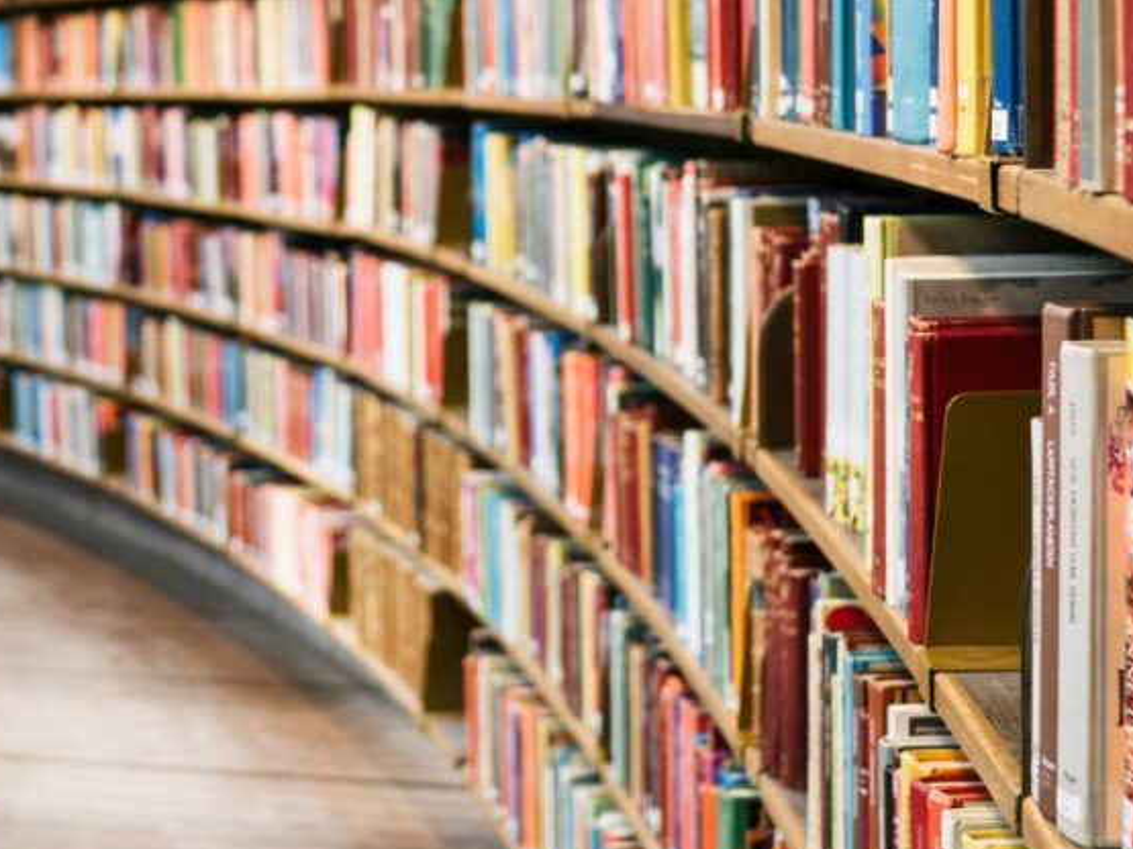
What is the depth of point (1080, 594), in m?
1.25
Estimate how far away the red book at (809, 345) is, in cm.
208.6
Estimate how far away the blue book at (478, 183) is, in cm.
398.6
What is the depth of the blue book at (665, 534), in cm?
273.8
